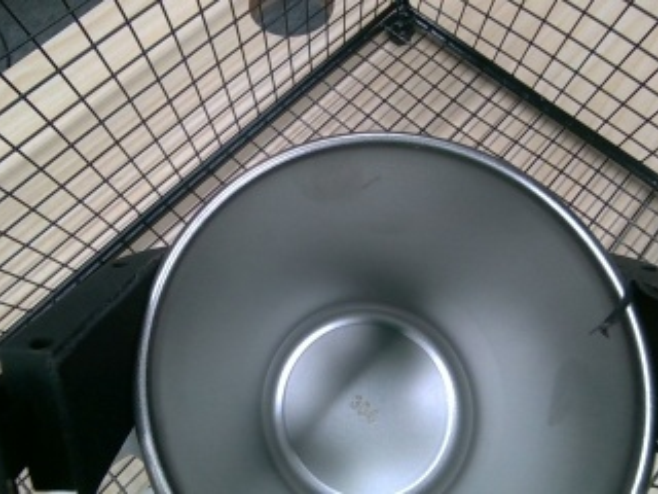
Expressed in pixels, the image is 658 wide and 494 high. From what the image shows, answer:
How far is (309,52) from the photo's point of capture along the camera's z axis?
0.226 metres

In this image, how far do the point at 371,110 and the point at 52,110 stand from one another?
0.553ft

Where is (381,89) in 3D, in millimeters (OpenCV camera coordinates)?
(28, -84, 237)

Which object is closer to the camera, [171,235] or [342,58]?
[171,235]

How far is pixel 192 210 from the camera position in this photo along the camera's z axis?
0.213 m

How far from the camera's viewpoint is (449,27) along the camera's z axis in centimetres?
25.5

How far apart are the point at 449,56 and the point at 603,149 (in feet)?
0.307

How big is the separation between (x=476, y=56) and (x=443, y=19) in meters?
0.040

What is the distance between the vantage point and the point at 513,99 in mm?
234

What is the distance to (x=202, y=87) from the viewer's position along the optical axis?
0.239 m

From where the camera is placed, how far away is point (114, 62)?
24.7 centimetres

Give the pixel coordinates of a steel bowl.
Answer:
[393, 330]

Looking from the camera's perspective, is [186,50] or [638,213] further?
[186,50]

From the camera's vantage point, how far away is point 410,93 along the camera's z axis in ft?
0.767

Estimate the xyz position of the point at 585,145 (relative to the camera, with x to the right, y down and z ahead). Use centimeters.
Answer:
(13.0, -5.2, 22.3)

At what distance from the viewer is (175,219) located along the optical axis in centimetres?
21.2

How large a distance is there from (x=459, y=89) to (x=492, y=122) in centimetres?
2.6
